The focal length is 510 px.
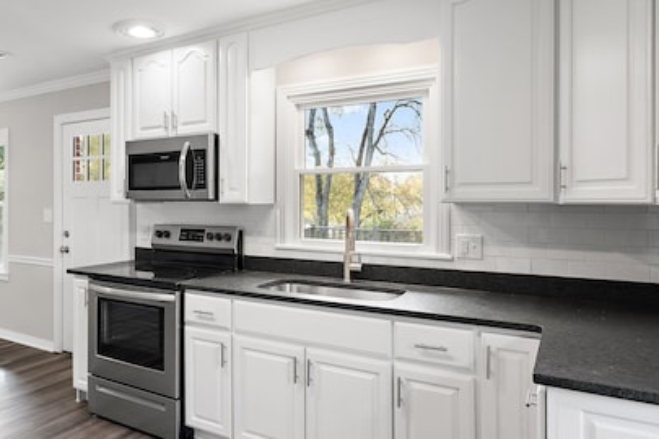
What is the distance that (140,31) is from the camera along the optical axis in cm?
298

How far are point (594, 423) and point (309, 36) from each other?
7.20 feet

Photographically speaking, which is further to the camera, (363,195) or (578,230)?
(363,195)

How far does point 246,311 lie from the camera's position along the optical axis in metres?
2.57

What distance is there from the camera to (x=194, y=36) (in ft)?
10.2

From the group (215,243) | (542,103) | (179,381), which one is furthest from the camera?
(215,243)

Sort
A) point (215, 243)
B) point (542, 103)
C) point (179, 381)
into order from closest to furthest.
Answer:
point (542, 103), point (179, 381), point (215, 243)

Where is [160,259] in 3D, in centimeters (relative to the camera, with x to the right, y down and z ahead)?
(-121, 28, 353)

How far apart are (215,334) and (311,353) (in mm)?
567

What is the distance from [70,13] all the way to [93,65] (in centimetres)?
119

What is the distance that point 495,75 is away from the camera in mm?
2342

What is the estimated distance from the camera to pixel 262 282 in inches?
112

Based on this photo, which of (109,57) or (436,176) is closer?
(436,176)

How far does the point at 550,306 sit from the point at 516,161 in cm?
62

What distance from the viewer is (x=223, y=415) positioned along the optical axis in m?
2.66

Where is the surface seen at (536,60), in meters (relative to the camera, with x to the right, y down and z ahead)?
(0.85, -0.67, 2.27)

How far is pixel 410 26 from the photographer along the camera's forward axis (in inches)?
101

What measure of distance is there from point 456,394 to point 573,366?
76 centimetres

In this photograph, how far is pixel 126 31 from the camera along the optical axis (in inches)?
117

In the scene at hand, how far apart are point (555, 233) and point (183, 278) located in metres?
1.90

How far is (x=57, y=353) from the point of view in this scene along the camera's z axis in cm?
423

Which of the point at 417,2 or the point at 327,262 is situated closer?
the point at 417,2

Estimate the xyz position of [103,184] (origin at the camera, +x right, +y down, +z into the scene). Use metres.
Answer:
(-1.87, -0.29, 4.00)
